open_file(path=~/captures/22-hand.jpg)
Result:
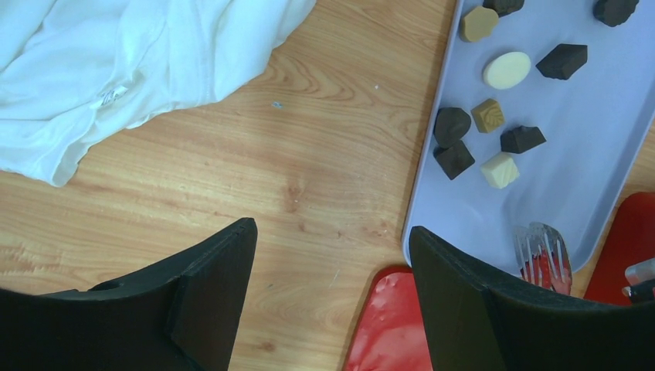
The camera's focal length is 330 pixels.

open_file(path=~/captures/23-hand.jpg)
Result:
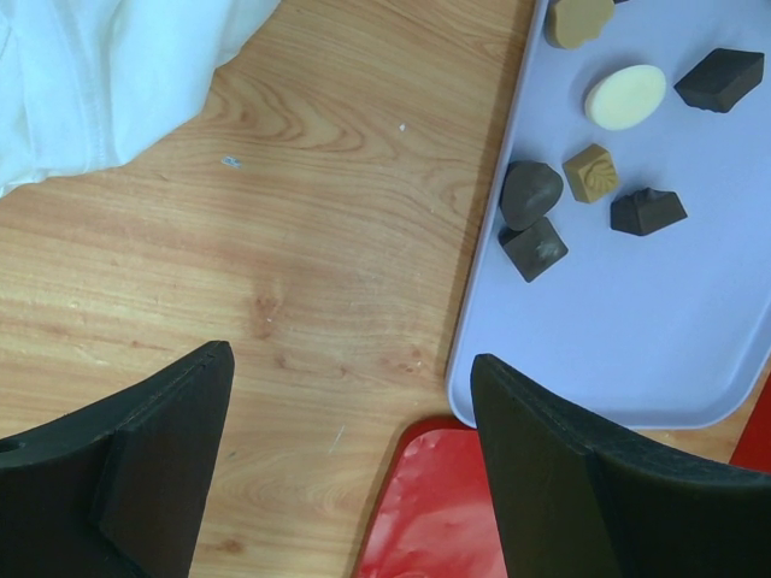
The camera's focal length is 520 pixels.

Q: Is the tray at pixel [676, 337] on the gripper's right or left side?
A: right
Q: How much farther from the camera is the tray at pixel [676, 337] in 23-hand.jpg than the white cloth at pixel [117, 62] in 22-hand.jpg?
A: 13.6 cm
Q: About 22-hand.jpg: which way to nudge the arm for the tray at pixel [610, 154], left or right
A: right
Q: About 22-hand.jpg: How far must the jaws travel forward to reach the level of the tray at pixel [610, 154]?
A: around 16.3 cm
